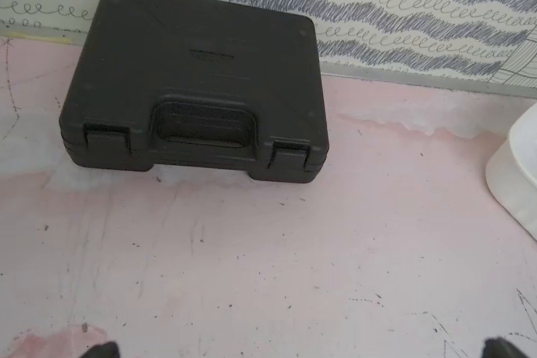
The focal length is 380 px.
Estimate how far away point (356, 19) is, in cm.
48.6
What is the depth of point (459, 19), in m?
0.500
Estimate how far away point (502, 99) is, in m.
0.565
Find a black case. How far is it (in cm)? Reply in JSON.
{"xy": [195, 87], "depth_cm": 35.3}
